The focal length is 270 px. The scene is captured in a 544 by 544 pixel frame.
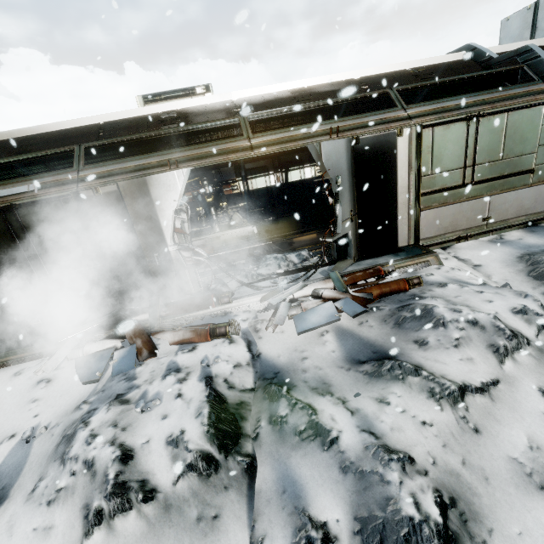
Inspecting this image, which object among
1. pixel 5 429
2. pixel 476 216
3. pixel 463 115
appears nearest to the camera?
pixel 5 429

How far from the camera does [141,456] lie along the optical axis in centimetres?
288

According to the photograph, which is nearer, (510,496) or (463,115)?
(510,496)

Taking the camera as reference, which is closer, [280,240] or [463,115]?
[463,115]

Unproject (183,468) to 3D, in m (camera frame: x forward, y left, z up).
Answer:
(2.82, 0.92, -2.04)

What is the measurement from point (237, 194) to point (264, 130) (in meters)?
4.09

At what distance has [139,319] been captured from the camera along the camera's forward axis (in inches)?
224

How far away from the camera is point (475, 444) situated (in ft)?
9.41

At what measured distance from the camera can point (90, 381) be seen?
4566 mm

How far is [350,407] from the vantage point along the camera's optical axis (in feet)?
10.6

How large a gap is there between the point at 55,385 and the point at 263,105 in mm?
7741

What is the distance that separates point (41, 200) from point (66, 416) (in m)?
3.91

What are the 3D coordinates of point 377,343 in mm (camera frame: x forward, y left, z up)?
(4234, -1647, -1118)

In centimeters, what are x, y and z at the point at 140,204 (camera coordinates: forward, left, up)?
(519, 250, 129)

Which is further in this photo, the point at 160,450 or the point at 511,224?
the point at 511,224

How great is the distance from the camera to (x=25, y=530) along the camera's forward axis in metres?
2.54

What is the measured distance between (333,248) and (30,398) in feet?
21.7

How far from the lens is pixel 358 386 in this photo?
3.55 meters

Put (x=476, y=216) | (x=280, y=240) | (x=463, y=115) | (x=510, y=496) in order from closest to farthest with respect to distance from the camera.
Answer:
(x=510, y=496), (x=463, y=115), (x=476, y=216), (x=280, y=240)

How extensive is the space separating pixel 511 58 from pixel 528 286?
627 centimetres

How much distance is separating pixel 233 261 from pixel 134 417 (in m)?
6.70

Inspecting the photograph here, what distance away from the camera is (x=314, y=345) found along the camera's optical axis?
15.0ft

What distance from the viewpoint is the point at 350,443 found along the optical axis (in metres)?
2.84
